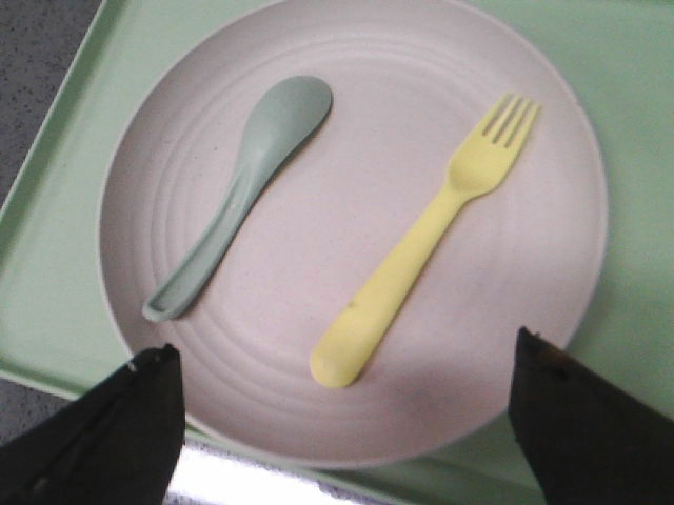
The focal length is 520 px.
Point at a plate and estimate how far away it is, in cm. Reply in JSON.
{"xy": [415, 71], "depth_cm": 26.9}
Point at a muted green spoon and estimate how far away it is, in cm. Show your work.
Pixel: (296, 105)
Endpoints: (144, 314), (314, 77)
Span in pixels = √((314 - 144)² + (314 - 77)²) = 292 px
Actual span ≈ 14.5 cm
Distance from the camera = focal length · actual span / span in pixels = 520 · 14.5 / 292 = 25.8 cm
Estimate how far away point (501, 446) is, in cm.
20.9
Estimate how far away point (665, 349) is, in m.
0.21
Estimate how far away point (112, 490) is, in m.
0.09
